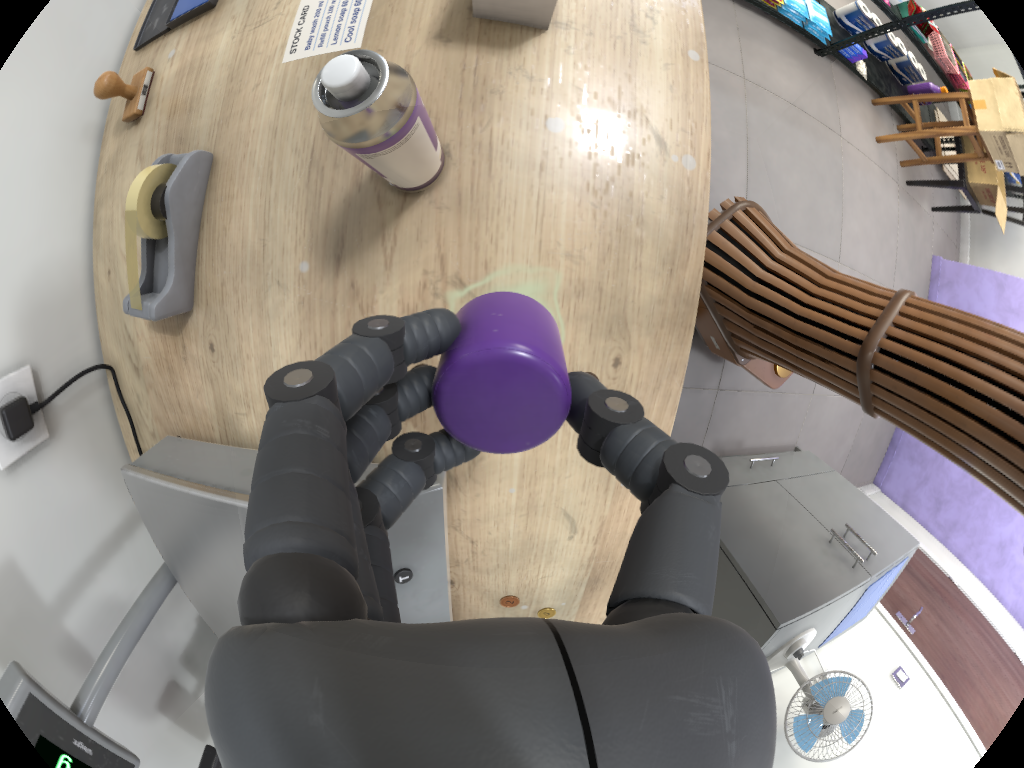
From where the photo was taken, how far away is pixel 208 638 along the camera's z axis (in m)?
0.38

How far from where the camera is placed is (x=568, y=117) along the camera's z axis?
0.22 meters

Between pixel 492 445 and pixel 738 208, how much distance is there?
1.02 m

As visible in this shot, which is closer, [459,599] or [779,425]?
[459,599]

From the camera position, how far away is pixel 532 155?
0.23 m

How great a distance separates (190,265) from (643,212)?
1.298ft

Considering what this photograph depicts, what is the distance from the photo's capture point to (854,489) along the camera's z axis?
3.231 feet

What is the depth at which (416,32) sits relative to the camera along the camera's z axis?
0.608 feet

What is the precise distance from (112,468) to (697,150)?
0.75 m

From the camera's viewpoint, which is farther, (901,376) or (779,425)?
(779,425)

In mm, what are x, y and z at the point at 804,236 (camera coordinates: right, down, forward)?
(1202, -606, 1058)

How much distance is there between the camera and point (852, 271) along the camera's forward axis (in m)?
1.11

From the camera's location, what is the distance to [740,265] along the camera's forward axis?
2.497 ft

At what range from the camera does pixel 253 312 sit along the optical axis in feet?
0.83

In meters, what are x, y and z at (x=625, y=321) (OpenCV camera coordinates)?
(0.092, -0.051, 0.281)

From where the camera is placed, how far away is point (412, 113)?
0.401 ft

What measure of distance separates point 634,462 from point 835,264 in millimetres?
1825

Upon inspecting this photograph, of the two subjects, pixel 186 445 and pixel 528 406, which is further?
pixel 186 445

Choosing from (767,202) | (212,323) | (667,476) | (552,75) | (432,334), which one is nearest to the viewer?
(667,476)

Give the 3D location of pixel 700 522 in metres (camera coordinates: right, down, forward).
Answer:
(0.044, 0.032, 0.072)

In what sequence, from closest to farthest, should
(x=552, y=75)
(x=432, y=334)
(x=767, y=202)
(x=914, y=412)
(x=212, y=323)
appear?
1. (x=432, y=334)
2. (x=552, y=75)
3. (x=212, y=323)
4. (x=914, y=412)
5. (x=767, y=202)

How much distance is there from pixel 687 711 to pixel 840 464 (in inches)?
98.76

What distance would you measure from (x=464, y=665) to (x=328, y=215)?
295 millimetres
